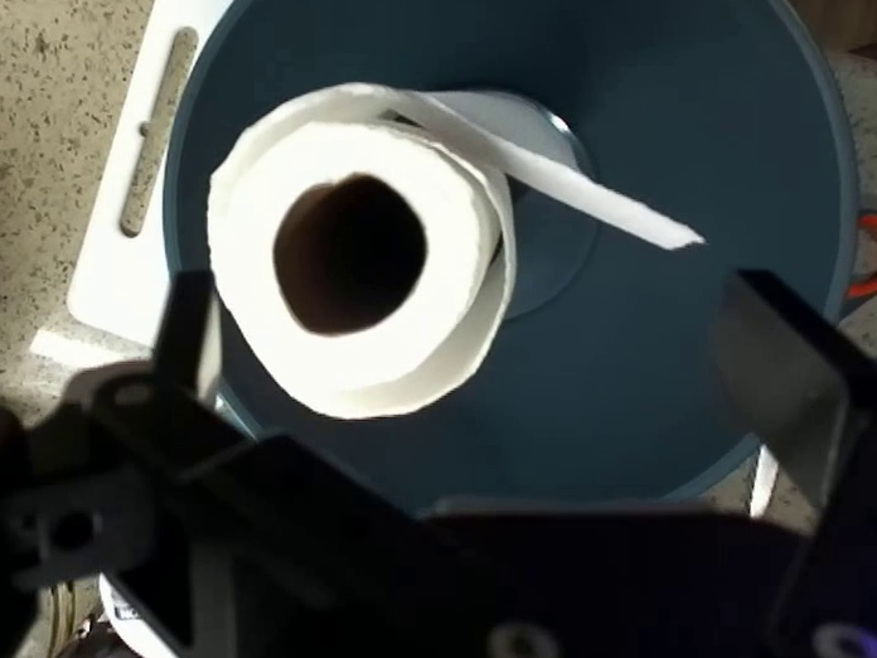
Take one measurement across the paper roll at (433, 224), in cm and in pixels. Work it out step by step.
Actual size ≈ 7.7 cm
Edge pixels: (348, 84), (497, 328)
Size in pixels = √((497 − 348)² + (328 − 84)²) = 286 px
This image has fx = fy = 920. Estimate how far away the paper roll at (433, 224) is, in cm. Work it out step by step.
Depth = focal length × actual size ÷ size in pixels = 920 × 7.7 ÷ 286 = 24.8 cm
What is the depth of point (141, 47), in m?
0.557
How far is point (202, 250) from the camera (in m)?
0.434
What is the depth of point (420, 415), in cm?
48.5
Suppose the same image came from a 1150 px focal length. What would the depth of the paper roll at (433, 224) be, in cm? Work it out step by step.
Depth = focal length × actual size ÷ size in pixels = 1150 × 7.7 ÷ 286 = 31.0 cm
